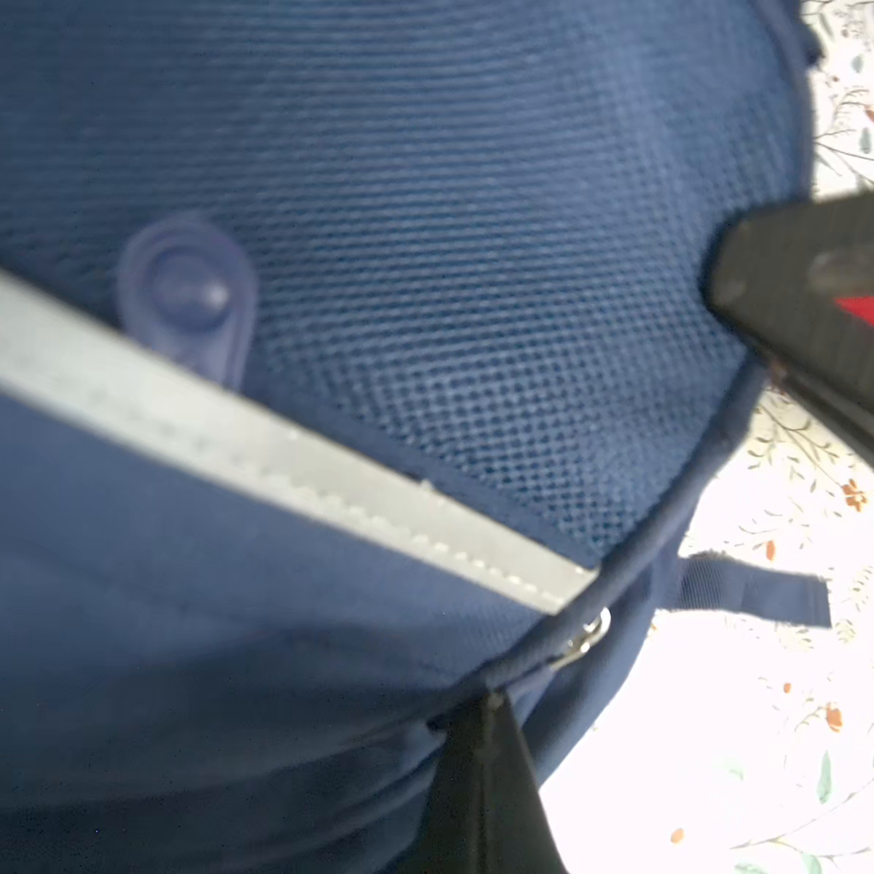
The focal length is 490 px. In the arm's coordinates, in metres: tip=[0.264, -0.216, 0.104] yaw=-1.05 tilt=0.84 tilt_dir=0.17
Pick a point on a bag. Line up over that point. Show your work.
Bag: pixel (437, 377)
Going straight down, the gripper lands at: (381, 668)
Error right in the image: about -0.022 m, ignoring height (the point only appears right of the landing spot because of the viewpoint)
Error up in the image: about 0.046 m
Image right, in the arm's axes = (cos(yaw), sin(yaw)) = (cos(-1.05), sin(-1.05)) = (0.498, -0.867)
Image up, in the arm's axes = (-sin(yaw), cos(yaw)) = (0.867, 0.498)
Move = error right * image right + error up * image up = -0.022 * (0.498, -0.867) + 0.046 * (0.867, 0.498) = (0.029, 0.042) m
New position = tip + move = (0.264, -0.216) + (0.029, 0.042) = (0.293, -0.174) m
Distance to move = sqrt(0.029^2 + 0.042^2) = 0.051 m
Already lined up (within 0.02 m)? 0.051 >= 0.02, so no
